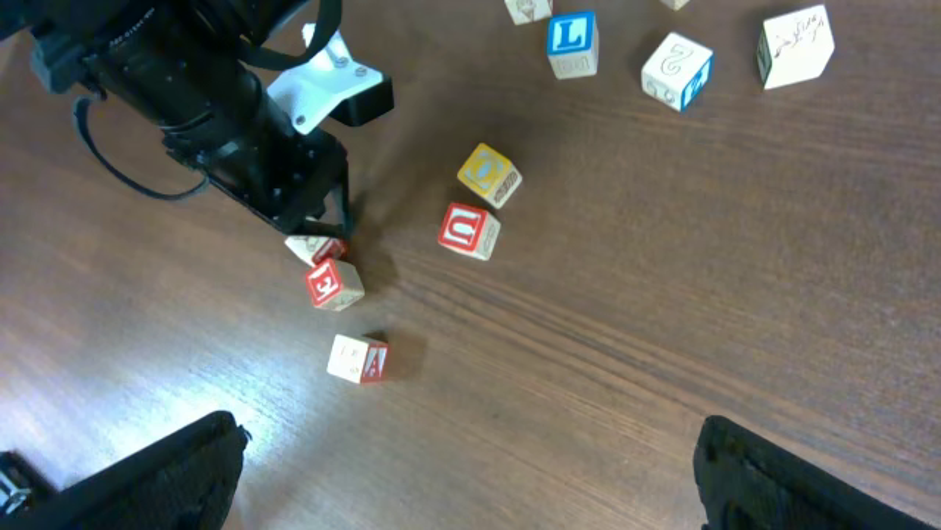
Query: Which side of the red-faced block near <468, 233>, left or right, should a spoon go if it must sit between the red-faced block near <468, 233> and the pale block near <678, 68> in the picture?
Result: Right.
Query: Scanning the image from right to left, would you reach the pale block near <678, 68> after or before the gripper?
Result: Before.
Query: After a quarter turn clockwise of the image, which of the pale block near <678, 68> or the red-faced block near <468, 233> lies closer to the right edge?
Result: The pale block.
